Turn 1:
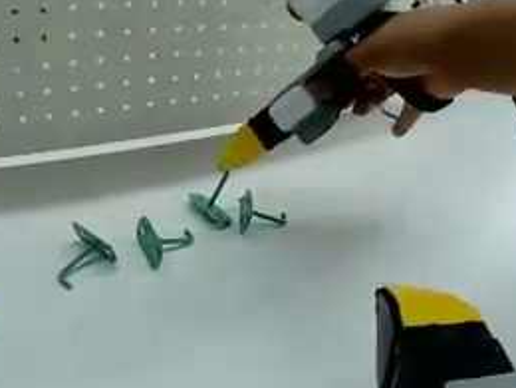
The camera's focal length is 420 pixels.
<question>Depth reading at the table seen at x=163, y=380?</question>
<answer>~23.1 cm</answer>
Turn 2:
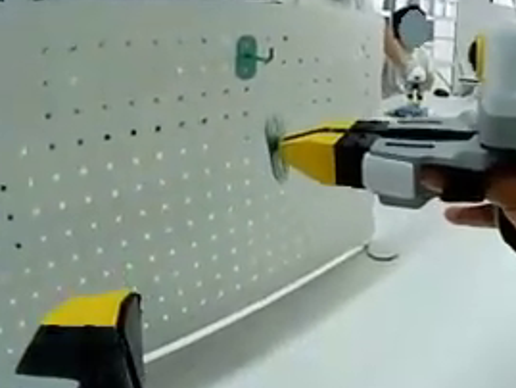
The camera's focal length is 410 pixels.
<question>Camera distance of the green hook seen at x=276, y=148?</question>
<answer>~26.1 cm</answer>
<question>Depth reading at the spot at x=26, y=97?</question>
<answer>~28.2 cm</answer>
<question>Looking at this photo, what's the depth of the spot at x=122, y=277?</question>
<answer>~38.9 cm</answer>
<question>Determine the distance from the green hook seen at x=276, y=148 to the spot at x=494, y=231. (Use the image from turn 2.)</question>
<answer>~56.5 cm</answer>
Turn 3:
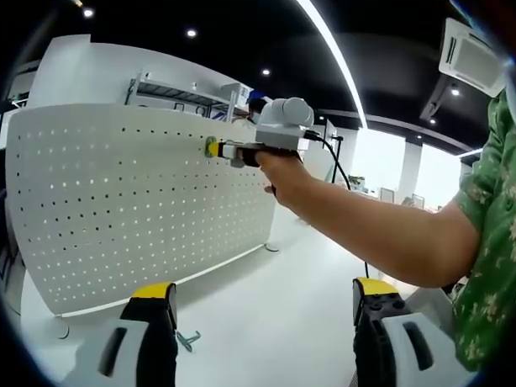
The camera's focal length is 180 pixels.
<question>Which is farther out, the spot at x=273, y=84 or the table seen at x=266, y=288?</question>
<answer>the spot at x=273, y=84</answer>
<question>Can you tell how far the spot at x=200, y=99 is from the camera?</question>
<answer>~237.7 cm</answer>
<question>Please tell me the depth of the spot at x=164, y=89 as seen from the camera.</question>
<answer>~178.9 cm</answer>
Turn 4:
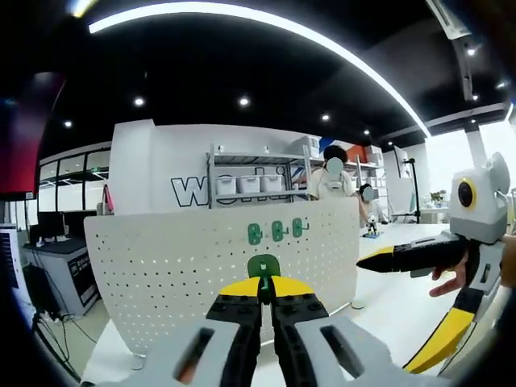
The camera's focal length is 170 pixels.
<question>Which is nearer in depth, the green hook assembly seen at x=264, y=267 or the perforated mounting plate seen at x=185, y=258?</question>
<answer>the green hook assembly</answer>
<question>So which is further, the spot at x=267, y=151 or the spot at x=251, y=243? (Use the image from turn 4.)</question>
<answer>the spot at x=267, y=151</answer>
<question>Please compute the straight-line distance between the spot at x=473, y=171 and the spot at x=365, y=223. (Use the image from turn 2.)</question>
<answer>~47.2 cm</answer>
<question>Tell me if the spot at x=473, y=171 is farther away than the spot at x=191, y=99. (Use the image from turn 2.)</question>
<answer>no</answer>
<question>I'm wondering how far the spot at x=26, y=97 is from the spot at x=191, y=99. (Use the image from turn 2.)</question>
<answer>~15.9 cm</answer>
